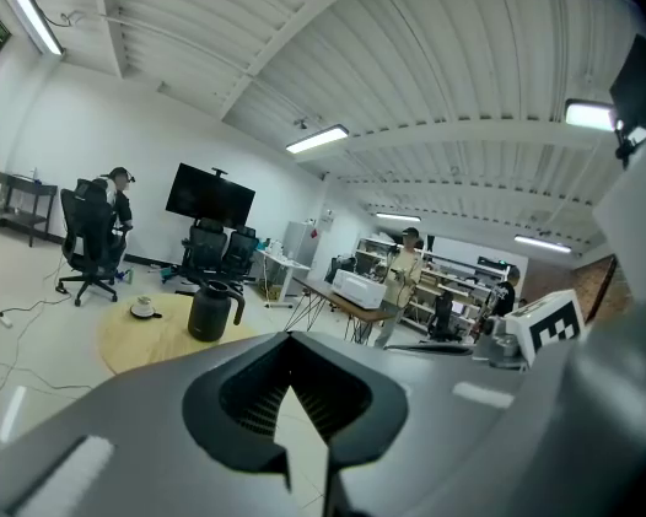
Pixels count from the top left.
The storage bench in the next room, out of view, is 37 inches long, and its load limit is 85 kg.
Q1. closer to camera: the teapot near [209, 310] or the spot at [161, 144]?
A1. the teapot near [209, 310]

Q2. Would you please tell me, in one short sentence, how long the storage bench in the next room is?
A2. The storage bench is 37 inches long.

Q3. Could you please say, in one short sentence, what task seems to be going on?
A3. A gripper seems to be getting ready to handle the dark pitcher on the round wooden table.

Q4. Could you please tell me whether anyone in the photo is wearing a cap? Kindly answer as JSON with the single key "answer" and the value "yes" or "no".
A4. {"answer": "yes"}

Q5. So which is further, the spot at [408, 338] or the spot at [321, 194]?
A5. the spot at [321, 194]

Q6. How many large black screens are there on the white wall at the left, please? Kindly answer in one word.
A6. One

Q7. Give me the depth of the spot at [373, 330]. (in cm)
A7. 329 centimeters

